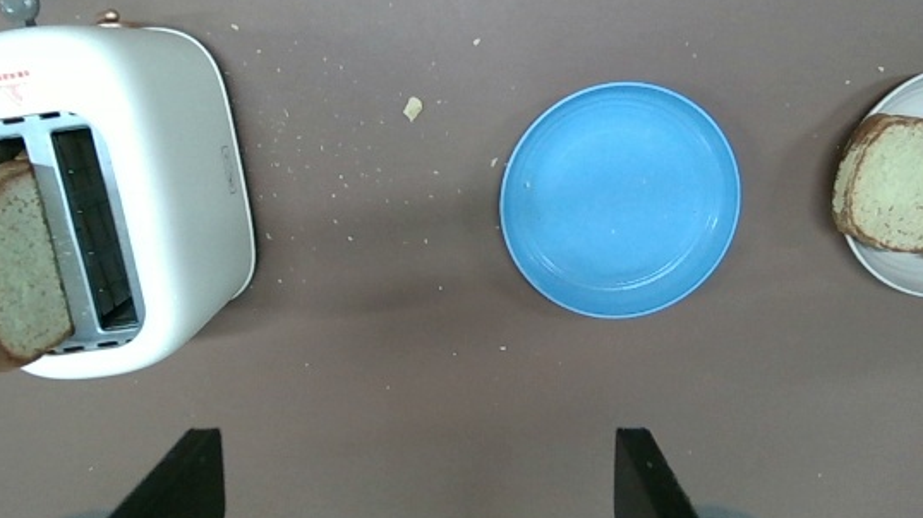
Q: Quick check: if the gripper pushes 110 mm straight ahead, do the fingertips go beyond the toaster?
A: Nope
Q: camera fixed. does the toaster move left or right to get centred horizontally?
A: Right
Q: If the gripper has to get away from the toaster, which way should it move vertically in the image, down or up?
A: Down
